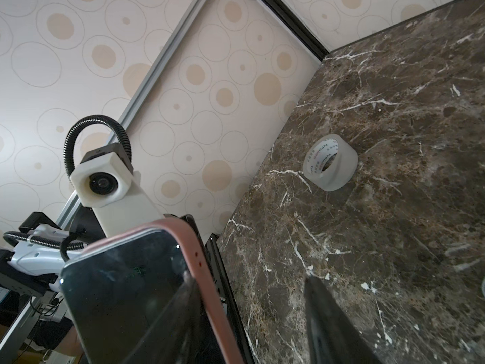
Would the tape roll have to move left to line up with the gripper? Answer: yep
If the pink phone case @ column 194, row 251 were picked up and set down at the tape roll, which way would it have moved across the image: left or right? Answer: right
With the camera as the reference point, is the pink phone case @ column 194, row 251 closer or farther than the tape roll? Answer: closer
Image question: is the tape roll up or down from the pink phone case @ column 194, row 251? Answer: up
